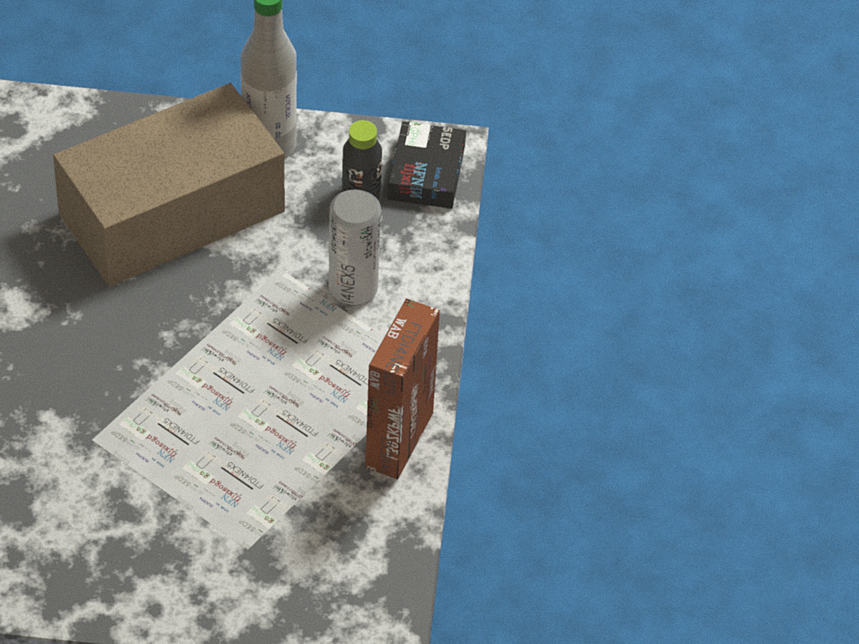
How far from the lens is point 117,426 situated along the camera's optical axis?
9.716ft

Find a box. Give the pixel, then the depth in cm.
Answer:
(170, 183), 304.2 cm

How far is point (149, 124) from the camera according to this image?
3.093 meters

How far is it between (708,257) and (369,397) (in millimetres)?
1507

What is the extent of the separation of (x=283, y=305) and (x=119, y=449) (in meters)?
0.252

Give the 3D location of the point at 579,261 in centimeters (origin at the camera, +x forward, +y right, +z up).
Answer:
(425.2, 22.1, 8.9)

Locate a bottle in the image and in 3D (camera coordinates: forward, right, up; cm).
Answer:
(362, 159), at (310.0, -7.2, 17.4)

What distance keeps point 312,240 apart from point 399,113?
131.9cm

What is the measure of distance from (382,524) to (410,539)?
0.109ft

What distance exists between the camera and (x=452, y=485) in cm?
399.1

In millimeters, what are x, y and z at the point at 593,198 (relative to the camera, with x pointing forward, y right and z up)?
(4330, 246, 185)

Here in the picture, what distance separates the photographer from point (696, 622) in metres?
3.867

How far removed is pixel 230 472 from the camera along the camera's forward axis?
2.930 m

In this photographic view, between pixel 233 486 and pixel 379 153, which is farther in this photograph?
pixel 379 153

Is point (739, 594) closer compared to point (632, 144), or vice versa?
point (739, 594)

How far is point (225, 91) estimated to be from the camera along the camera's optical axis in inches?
123.12

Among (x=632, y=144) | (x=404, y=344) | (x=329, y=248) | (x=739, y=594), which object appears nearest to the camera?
(x=404, y=344)

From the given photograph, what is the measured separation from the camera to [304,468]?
2937 millimetres

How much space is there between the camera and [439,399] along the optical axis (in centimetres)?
299.8
